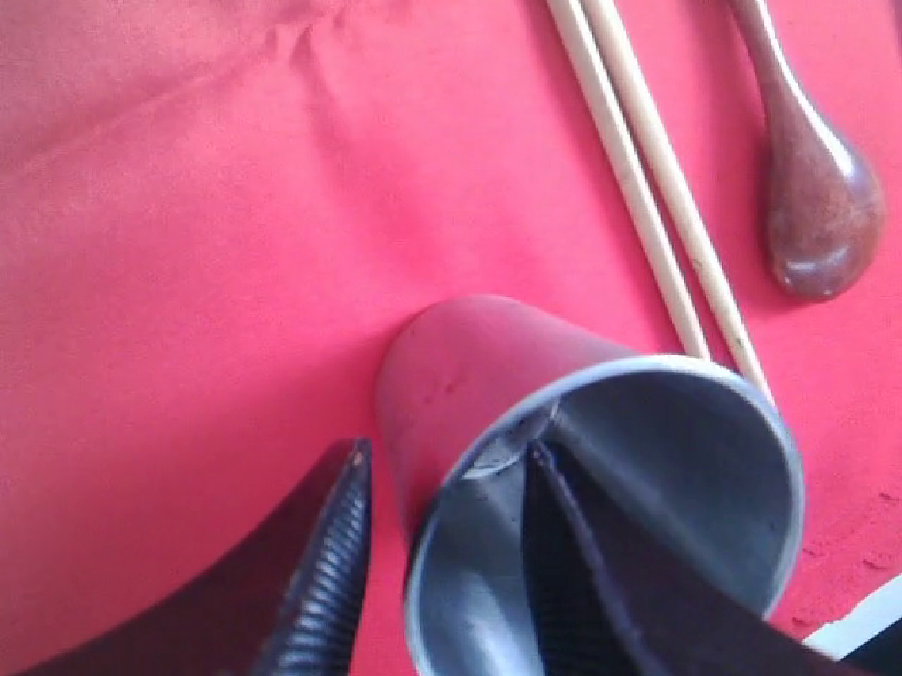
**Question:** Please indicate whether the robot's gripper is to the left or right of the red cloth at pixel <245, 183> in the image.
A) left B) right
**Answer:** B

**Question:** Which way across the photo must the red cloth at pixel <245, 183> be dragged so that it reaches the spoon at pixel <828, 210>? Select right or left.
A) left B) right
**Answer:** B

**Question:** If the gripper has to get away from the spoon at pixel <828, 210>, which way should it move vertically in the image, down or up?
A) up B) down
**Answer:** B

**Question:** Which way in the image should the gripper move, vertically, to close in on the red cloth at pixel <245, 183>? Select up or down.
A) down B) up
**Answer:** B

